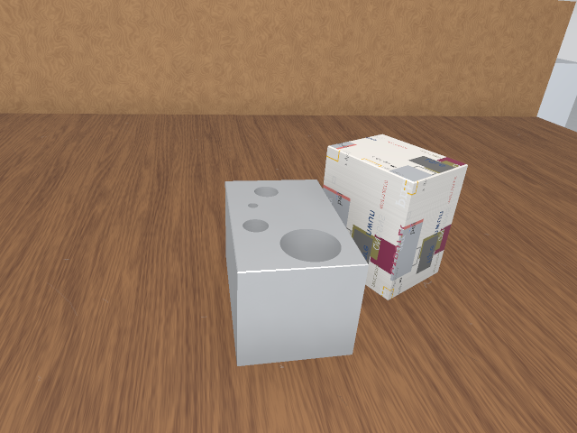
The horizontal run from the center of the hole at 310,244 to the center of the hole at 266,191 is 2.9 in.
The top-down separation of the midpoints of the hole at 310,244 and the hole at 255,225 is 1.5 in.
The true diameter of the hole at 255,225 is 0.6 in.
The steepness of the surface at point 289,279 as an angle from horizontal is 90 degrees.
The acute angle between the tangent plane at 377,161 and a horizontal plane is 1 degree.
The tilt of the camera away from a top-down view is 62 degrees.
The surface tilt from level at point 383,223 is 90 degrees.
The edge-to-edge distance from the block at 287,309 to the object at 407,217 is 0.2 in.
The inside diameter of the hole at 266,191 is 0.7 in.
